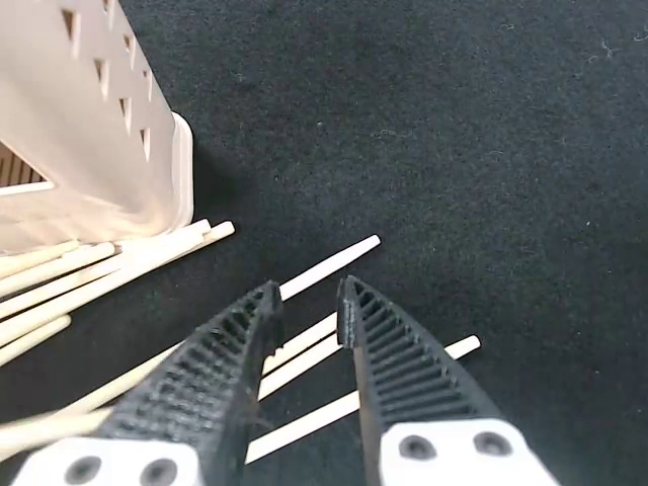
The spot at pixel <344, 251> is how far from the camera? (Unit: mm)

Around 187 millimetres.

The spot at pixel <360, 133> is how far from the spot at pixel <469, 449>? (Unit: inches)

About 6.2 inches apart.

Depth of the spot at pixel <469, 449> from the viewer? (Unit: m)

It's roughly 0.075 metres from the lens.

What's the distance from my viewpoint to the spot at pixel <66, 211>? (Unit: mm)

The camera is 154 millimetres from the spot at pixel <66, 211>.

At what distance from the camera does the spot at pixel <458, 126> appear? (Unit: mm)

Roughly 207 millimetres from the viewpoint.

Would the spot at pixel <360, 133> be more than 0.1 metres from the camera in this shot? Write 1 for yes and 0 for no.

1

